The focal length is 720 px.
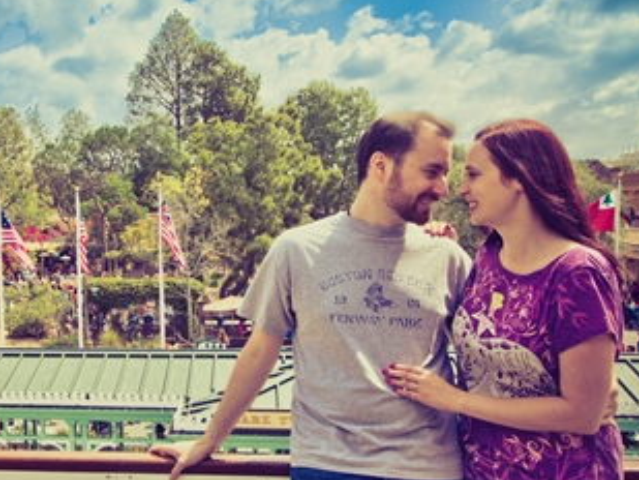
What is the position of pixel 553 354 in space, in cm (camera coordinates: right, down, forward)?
(49, 26, 177)

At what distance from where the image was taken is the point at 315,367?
1840 millimetres

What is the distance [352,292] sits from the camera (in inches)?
72.2

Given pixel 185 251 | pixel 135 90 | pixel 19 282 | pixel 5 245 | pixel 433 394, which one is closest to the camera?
pixel 433 394

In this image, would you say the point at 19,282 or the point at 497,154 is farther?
the point at 19,282

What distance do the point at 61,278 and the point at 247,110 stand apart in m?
11.4

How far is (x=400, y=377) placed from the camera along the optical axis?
69.4 inches

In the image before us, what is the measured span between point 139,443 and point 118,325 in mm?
19851

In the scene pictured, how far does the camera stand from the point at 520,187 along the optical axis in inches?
72.0

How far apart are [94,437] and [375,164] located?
769 cm

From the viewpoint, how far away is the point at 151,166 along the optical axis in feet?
156

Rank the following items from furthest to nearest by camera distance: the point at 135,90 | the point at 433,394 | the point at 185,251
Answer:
1. the point at 135,90
2. the point at 185,251
3. the point at 433,394

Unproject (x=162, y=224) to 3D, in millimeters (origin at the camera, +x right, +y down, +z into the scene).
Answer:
(-4026, -393, 18043)

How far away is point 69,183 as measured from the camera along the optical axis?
48.4 meters

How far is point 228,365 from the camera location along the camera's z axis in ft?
32.5

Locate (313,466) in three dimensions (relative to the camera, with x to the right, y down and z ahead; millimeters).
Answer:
(-25, 558, 1804)

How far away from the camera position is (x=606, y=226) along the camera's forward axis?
64.3 ft

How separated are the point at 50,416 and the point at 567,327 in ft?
26.3

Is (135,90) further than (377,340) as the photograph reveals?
Yes

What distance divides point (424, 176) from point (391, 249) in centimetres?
19

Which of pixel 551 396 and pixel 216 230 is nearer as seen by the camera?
pixel 551 396

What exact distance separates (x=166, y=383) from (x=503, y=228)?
8127 mm

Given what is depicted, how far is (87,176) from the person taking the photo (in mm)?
48815
